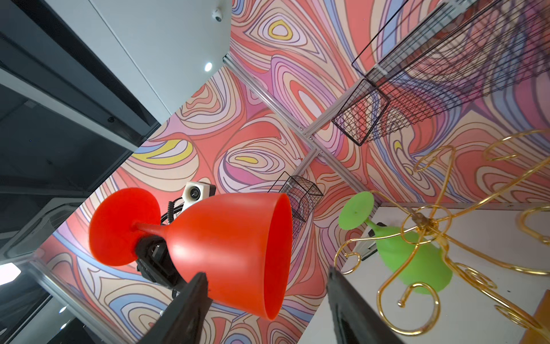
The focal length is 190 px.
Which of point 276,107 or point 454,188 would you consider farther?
point 276,107

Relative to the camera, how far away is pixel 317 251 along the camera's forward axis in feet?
2.797

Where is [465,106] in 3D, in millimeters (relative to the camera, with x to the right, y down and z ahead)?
(440, -133, 418)

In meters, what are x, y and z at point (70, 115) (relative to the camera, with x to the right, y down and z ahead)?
(-1.695, -0.466, 1.680)

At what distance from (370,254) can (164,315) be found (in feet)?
2.692

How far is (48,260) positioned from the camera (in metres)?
0.686

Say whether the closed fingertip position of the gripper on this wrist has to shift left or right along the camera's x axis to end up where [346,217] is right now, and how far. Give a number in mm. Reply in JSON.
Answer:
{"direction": "right", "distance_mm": 151}

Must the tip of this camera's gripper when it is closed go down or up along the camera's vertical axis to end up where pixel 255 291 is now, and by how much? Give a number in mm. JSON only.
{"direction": "down", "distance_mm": 21}

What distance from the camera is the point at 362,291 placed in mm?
643

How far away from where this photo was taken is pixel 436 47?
37.8 centimetres

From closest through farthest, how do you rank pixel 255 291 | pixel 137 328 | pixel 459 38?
1. pixel 255 291
2. pixel 459 38
3. pixel 137 328

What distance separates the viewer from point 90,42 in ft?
5.008

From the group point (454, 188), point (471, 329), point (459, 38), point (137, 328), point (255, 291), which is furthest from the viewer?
point (137, 328)

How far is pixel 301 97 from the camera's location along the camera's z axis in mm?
766

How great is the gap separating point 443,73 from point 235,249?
21.24 inches

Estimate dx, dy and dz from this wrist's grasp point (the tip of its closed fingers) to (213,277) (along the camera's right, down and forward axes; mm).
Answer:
(-34, 18, 38)

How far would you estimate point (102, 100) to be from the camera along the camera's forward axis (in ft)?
8.287

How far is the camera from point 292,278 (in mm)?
818

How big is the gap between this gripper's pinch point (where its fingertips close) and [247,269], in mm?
28

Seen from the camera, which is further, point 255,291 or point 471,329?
point 471,329

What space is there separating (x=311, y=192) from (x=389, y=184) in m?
0.308

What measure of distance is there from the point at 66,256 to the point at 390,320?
3.528ft

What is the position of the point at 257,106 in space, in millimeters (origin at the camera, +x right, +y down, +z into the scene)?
(-31, -285, 898)

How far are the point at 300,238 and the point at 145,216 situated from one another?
0.733 metres

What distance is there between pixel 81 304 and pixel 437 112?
1.223 m

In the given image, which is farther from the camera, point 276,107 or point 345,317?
point 276,107

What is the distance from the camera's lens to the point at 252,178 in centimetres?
84.8
